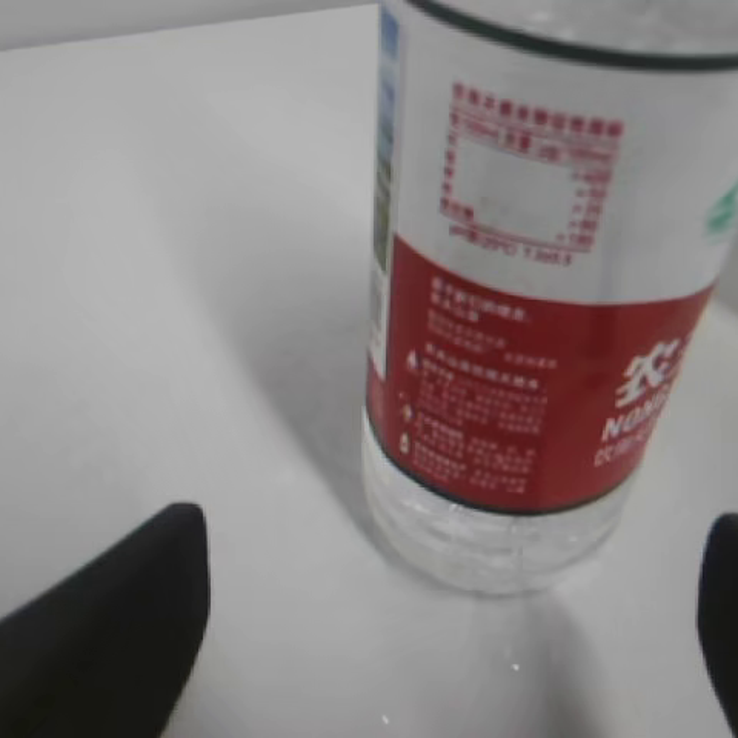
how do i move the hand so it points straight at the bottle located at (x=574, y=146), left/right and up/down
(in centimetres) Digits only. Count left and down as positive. [-1.3, -6.3]
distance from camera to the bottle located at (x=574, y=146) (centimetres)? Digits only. 9.2
